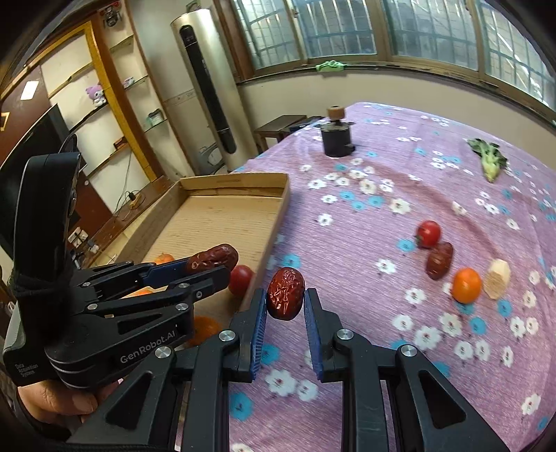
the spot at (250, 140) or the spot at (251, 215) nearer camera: The spot at (251, 215).
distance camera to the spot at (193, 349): 2.9 inches.
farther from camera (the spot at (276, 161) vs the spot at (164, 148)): The spot at (164, 148).
